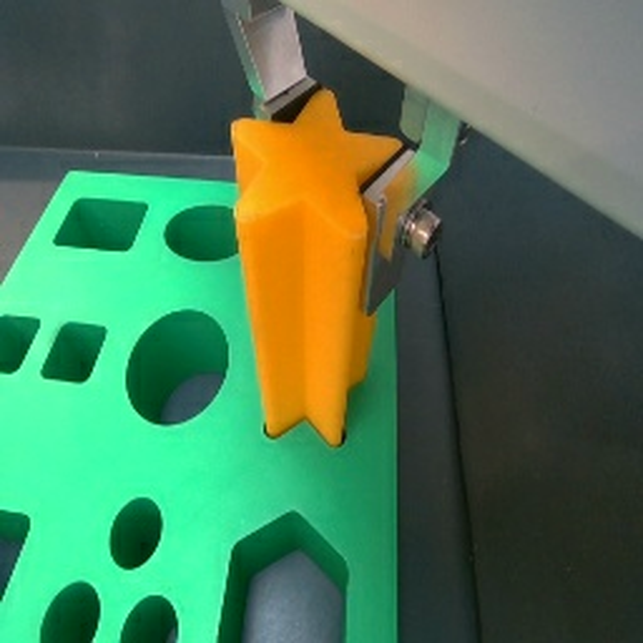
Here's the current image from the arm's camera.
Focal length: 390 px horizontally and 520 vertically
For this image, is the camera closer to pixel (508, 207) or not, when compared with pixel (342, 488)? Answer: No
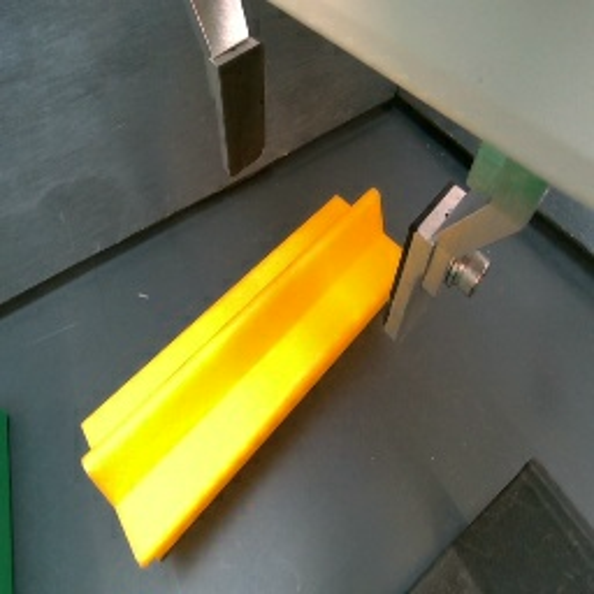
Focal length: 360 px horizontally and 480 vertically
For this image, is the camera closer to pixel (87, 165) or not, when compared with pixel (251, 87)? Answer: No
